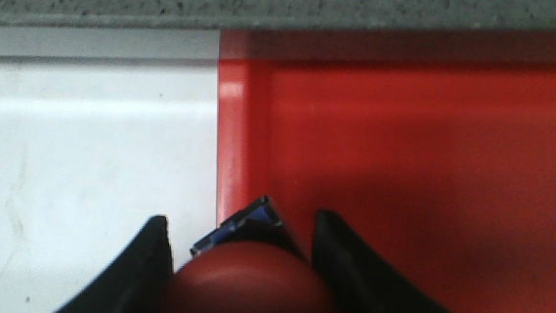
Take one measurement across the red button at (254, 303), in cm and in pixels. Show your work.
True size ≈ 3.1 cm
Edge pixels: (163, 303), (332, 303)
Size in pixels = 332 - 163 = 169 px
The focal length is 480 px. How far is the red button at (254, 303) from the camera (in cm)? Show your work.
Distance = focal length * true size / size in pixels = 480 * 3.1 / 169 = 8.8 cm
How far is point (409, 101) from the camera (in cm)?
23.5
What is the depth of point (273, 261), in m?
0.089
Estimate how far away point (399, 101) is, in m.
0.235
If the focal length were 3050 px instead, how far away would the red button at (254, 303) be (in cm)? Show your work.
Distance = focal length * true size / size in pixels = 3050 * 3.1 / 169 = 55.9 cm
